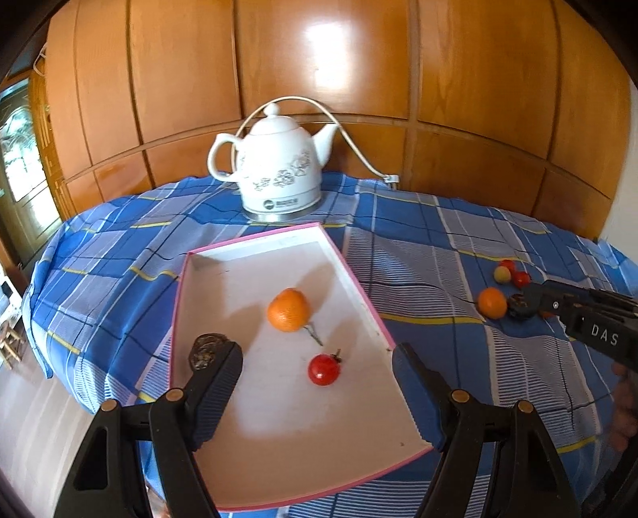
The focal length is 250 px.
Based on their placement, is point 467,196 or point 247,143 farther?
point 467,196

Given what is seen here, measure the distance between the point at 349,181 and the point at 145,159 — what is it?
641 millimetres

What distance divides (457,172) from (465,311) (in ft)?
1.290

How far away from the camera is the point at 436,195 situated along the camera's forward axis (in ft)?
1.738

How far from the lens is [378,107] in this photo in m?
0.440

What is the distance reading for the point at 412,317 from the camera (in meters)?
0.241

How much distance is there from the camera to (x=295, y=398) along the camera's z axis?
176 mm

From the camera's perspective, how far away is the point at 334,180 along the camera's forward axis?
544mm

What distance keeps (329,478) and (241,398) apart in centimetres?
9.8

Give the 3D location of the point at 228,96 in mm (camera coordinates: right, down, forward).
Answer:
(-213, -396, 468)

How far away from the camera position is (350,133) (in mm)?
490

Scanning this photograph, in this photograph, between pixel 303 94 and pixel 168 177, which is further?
pixel 168 177

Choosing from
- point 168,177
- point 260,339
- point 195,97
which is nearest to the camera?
point 260,339

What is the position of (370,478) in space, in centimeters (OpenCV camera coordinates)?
(3.3, 13.4, 10.4)

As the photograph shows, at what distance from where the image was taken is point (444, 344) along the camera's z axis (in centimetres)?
21.1

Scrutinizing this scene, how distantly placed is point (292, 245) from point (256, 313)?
0.402 feet

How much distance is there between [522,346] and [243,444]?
0.301 meters

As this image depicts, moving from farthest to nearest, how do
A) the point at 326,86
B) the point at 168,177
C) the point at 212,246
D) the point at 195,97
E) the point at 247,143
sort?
the point at 168,177
the point at 195,97
the point at 326,86
the point at 247,143
the point at 212,246

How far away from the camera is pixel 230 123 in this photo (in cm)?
52.1

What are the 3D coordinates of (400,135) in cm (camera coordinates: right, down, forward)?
(17.7, -27.3, 46.9)

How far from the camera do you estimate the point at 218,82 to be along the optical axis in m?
0.447

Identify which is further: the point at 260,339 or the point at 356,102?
the point at 356,102

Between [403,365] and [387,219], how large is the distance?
33.1cm
